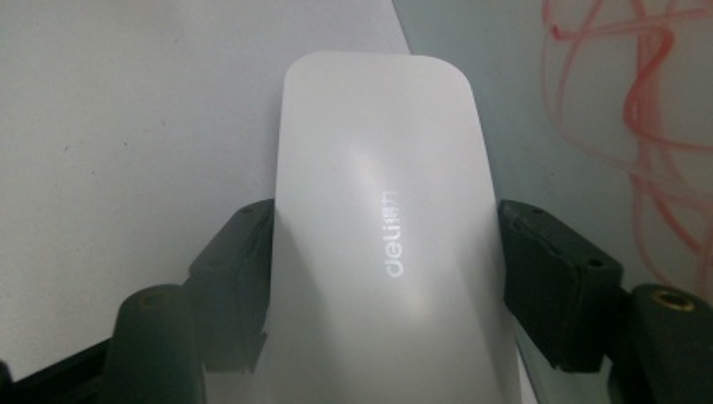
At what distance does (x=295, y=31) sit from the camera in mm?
153

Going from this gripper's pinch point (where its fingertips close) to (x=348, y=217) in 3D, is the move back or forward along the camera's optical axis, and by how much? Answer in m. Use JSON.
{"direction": "back", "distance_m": 0.027}

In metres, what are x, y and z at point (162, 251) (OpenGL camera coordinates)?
(-0.062, -0.016, -0.117)

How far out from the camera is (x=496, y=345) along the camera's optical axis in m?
0.077

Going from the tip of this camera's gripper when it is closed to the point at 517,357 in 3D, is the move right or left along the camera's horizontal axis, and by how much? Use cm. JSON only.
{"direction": "right", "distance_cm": 2.6}

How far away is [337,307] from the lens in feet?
0.254

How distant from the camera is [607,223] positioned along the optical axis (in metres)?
0.091

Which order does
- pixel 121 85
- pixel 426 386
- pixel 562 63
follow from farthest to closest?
1. pixel 121 85
2. pixel 562 63
3. pixel 426 386

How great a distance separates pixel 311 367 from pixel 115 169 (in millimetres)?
100

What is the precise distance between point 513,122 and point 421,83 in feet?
0.109

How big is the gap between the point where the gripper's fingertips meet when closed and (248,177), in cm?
5.1

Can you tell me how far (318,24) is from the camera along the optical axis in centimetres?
15.5

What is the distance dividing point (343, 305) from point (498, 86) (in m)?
0.086

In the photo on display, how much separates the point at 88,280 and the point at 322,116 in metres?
0.089

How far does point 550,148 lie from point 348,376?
0.267 ft

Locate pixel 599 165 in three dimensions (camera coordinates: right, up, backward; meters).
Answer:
(0.062, 0.009, -0.092)

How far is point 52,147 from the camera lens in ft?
0.412

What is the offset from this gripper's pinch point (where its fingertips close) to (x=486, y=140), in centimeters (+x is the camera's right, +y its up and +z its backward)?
(3.5, 2.7, -1.0)

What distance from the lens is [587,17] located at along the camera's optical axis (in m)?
0.093

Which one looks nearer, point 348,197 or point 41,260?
point 348,197

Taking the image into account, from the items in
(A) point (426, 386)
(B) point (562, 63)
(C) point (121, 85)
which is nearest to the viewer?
(A) point (426, 386)

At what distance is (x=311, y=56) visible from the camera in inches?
4.18

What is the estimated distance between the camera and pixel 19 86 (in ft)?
0.433

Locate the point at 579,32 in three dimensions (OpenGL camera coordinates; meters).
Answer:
(0.058, 0.044, -0.095)

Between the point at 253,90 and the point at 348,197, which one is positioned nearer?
the point at 348,197

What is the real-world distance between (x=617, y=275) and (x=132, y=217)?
0.433 ft
